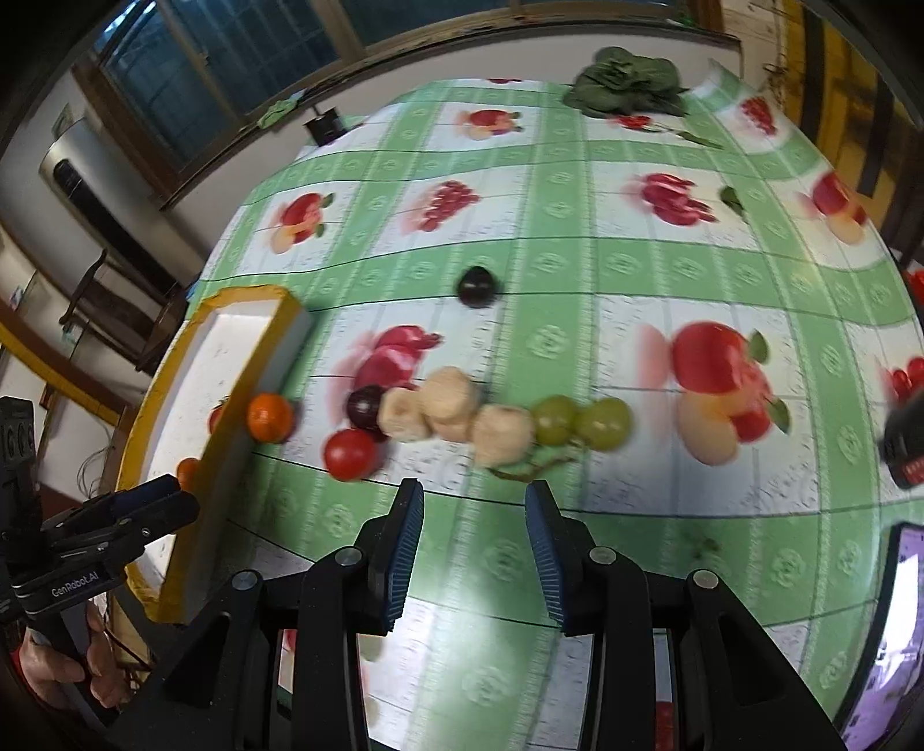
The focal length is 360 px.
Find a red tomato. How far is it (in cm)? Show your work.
Location: (351, 454)
Endpoints: (345, 429), (355, 479)
Apparent span = √((355 - 345)² + (479 - 429)²) = 51 px
Actual span ≈ 2.8 cm
Distance from the camera = focal length · actual span / apparent span = 360 · 2.8 / 51 = 19.8 cm
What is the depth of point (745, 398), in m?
0.156
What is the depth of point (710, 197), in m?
0.229
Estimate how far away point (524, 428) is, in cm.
16.4
